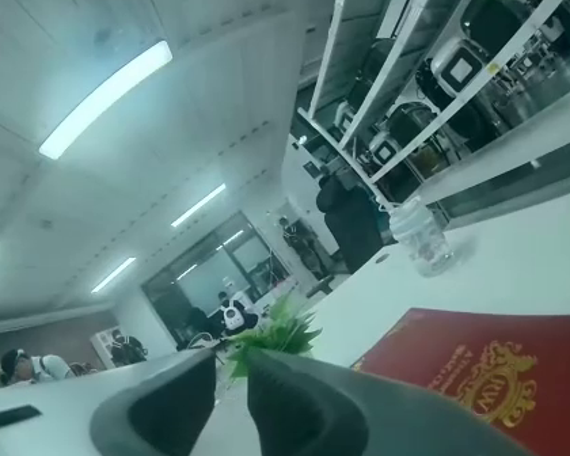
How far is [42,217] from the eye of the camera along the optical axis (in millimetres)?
1275

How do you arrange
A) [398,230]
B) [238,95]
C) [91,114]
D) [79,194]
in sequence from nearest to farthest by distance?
[398,230], [91,114], [79,194], [238,95]

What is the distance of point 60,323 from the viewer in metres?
2.125

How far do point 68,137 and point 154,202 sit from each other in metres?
2.089

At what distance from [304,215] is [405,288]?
4310 millimetres

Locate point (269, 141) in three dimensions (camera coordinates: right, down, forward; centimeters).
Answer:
(-25.9, -172.0, 400.5)

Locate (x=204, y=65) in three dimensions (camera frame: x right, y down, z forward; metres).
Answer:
(-0.701, -1.664, 1.692)

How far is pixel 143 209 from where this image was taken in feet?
9.002

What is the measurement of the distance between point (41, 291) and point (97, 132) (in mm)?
3100

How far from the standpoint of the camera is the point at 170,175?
8.753 feet

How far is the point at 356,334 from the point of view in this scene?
1.344 feet

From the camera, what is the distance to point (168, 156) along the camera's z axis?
2348 millimetres

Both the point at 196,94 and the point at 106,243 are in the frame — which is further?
the point at 106,243

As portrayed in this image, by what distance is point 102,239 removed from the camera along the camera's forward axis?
2416 mm

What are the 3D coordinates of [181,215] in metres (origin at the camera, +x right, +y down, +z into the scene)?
(-1.743, -0.252, 3.185)

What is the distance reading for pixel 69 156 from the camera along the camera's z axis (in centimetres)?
120.5

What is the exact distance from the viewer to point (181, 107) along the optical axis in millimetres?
1908

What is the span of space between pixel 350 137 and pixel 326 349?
1.760 metres

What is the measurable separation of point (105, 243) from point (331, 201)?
136.92 inches

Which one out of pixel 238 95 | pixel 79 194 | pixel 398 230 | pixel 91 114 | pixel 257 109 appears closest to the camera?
pixel 398 230

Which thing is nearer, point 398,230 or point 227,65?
point 398,230

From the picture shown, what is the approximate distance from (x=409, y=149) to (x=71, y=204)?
326.8cm
